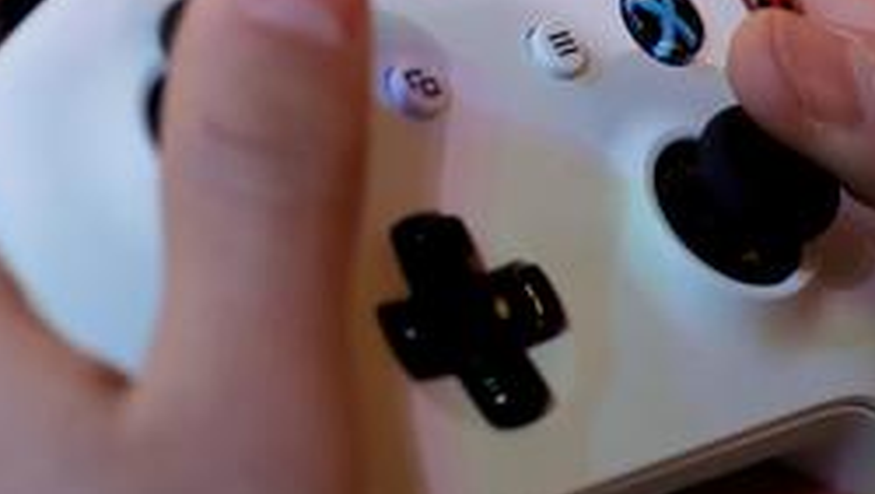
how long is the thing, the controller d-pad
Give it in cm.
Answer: 2.5cm
